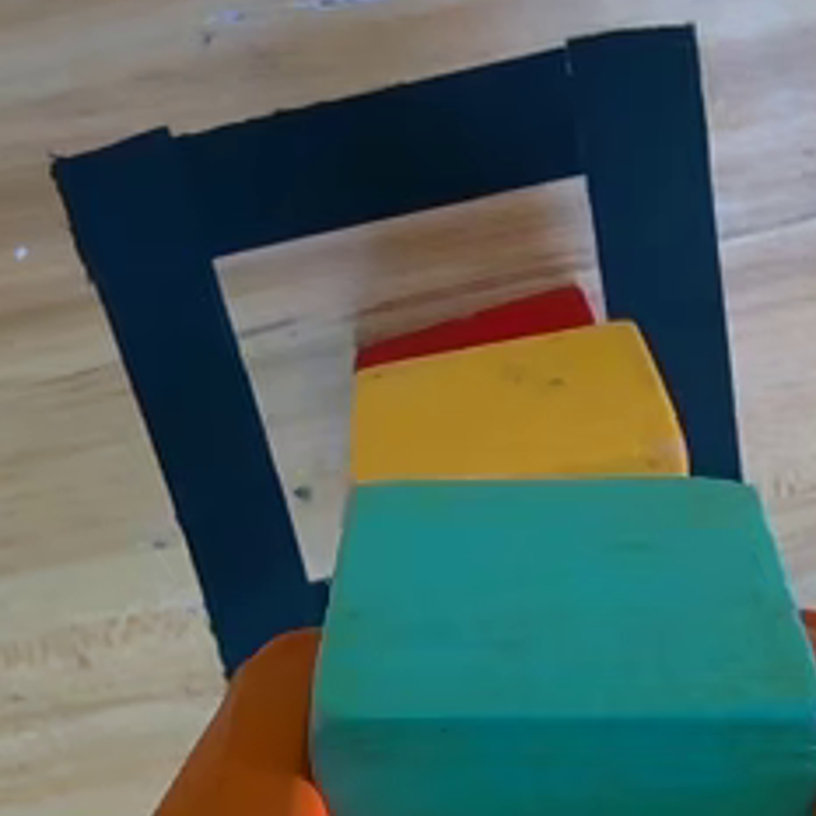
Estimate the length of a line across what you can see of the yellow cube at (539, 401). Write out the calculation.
Real span ≈ 4.0 cm
Edge pixels: (357, 406), (668, 398)
Span in pixels = √((668 − 357)² + (406 − 398)²) = 311 px
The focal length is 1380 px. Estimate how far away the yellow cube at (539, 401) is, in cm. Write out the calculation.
Depth = focal length × real span / span in pixels = 1380 × 4.0 / 311 = 17.7 cm
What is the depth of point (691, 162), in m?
0.222
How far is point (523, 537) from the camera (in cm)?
12.1
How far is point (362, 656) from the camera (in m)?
0.109
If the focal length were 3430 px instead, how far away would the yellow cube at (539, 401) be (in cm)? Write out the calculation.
Depth = focal length × real span / span in pixels = 3430 × 4.0 / 311 = 44.1 cm
